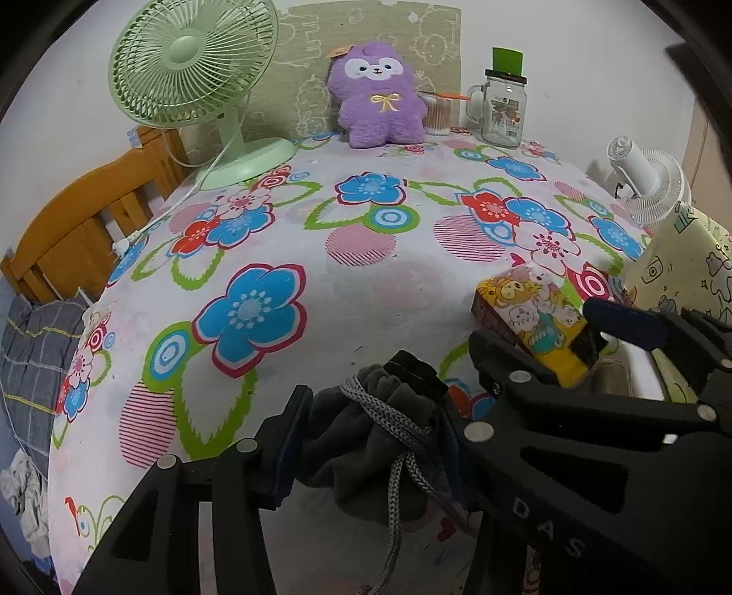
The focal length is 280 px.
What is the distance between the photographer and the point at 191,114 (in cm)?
22.0

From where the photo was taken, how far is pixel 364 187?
277 mm

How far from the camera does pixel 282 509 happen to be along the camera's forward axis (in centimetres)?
10.3

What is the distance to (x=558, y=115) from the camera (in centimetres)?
43.3

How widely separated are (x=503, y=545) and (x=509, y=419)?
3.4 centimetres

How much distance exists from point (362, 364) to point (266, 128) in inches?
20.45

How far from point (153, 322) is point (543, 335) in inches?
10.52

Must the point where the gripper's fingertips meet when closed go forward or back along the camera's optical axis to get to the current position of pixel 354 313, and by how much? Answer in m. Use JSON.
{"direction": "forward", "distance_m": 0.040}

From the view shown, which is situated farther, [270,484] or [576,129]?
[576,129]

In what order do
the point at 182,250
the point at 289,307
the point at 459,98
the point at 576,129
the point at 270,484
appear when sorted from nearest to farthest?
the point at 270,484 → the point at 289,307 → the point at 182,250 → the point at 459,98 → the point at 576,129

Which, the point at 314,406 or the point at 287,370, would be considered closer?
the point at 314,406

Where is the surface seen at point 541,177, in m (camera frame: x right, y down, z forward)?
(0.240, -0.199, 0.302)

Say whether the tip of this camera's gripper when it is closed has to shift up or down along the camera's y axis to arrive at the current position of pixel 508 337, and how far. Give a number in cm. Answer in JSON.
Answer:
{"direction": "up", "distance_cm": 2.6}

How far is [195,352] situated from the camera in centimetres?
15.8

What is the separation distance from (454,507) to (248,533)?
0.292ft

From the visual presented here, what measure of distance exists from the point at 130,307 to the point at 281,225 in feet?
0.55

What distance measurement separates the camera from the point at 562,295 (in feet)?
0.45

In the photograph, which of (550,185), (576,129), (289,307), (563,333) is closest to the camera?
(563,333)

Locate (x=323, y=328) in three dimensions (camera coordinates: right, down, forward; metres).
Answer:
(-0.027, 0.005, 0.165)

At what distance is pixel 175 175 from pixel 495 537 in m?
0.64

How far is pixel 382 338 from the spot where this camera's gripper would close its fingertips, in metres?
0.04

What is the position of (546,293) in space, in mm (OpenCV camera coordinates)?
(103, -16, 140)

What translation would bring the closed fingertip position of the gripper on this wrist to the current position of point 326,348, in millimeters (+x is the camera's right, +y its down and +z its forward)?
(-23, -19, 25)

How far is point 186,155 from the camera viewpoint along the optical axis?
1.362 ft

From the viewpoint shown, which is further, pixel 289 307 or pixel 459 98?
pixel 459 98

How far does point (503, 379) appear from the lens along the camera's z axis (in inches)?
3.39

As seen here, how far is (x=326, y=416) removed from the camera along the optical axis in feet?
0.32
